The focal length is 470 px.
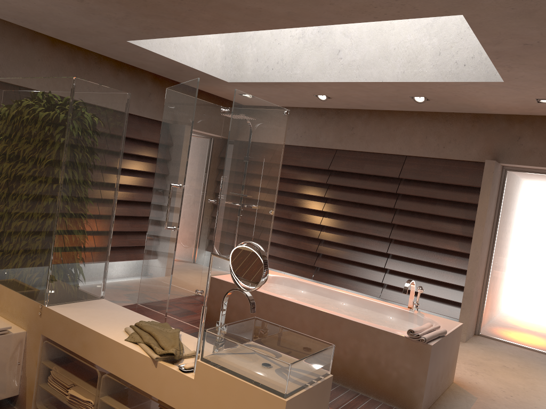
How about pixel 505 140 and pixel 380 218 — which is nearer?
pixel 505 140

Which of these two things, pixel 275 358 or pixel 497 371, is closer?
pixel 275 358

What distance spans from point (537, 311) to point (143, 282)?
4272 millimetres

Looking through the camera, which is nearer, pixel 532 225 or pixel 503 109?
pixel 503 109

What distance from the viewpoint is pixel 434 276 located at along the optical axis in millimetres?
5534

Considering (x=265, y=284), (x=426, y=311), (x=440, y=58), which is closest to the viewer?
(x=440, y=58)

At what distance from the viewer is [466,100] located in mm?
4674

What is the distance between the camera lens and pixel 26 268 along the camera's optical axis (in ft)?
8.49

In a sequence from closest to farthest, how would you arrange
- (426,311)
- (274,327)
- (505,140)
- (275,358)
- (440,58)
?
1. (275,358)
2. (274,327)
3. (440,58)
4. (505,140)
5. (426,311)

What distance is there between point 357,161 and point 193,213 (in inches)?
91.1

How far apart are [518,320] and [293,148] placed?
3.60 metres

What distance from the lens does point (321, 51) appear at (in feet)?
15.7

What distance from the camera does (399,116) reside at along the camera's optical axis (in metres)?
5.93

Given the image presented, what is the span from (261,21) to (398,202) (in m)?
3.31

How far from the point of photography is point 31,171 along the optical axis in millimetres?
2603

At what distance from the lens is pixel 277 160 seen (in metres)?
4.91

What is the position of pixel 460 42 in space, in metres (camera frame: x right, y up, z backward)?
(1.60, 1.38, -4.03)

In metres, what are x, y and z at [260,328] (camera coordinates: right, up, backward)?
(-0.06, -0.55, -2.11)

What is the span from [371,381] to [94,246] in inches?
83.9

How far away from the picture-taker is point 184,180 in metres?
4.00

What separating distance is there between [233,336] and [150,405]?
1.90ft

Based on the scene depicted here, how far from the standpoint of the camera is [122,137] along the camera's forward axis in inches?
106

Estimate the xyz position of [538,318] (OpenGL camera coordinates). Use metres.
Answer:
(2.93, -1.26, -5.22)
